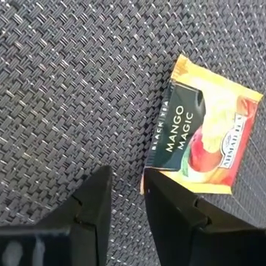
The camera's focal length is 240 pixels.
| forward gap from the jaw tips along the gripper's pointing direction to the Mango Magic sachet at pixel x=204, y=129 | 2.8 cm |
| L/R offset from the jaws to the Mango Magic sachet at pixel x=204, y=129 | Right by 4.4 cm |
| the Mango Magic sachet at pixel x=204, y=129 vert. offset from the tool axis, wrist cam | Up by 1.3 cm |
